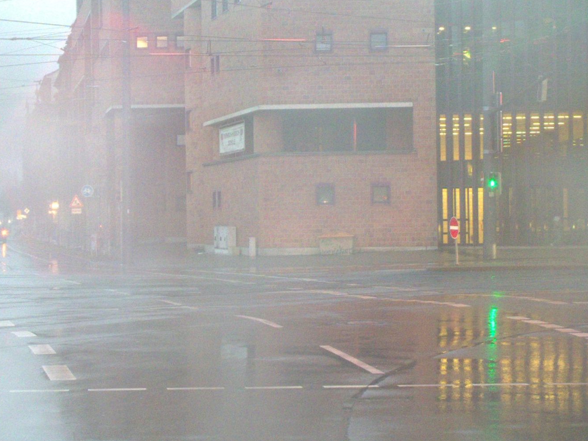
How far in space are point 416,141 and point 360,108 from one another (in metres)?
3.14

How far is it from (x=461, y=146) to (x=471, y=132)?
80 cm

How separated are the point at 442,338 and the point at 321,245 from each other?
6615mm

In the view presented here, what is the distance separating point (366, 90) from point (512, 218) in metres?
8.37

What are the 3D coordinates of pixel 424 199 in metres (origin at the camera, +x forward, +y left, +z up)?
(66.07, -5.67, 0.91)

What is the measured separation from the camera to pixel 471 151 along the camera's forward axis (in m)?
66.0

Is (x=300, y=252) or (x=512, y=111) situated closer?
(x=512, y=111)

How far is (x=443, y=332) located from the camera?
66.1 meters

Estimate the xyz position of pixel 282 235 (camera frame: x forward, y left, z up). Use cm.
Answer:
(6635, 48, -66)

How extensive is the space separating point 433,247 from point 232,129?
14970 mm

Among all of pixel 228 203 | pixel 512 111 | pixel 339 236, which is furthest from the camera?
pixel 228 203

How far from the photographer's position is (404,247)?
66.2 meters

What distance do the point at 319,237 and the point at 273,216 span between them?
2227 mm

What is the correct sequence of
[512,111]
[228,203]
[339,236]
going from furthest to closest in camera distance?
[228,203]
[339,236]
[512,111]

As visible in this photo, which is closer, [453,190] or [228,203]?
[453,190]

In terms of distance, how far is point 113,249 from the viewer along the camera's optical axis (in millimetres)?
78846

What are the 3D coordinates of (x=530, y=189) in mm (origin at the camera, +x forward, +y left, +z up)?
(64739, -10065, 1292)

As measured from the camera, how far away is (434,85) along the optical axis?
66102mm

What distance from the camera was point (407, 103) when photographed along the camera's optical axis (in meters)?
66.2

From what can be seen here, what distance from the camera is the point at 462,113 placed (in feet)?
218

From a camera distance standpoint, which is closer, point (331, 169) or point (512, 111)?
point (512, 111)

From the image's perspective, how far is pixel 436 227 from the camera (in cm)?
6605

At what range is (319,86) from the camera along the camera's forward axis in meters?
66.3
